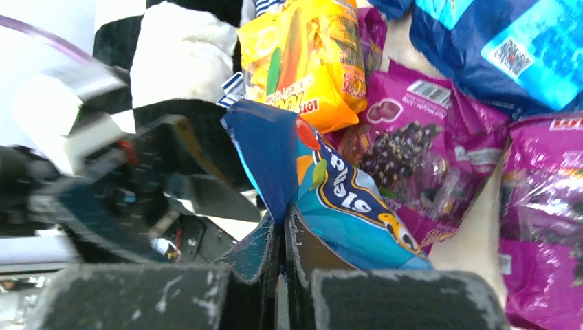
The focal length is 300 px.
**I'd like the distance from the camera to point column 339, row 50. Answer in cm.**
27.5 centimetres

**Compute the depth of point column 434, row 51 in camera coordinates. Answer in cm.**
29.4 centimetres

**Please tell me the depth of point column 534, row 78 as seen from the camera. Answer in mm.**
237 millimetres

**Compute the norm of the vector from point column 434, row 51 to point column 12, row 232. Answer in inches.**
16.9 inches

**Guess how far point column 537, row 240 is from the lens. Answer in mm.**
194 millimetres

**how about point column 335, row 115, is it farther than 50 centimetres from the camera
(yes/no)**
No

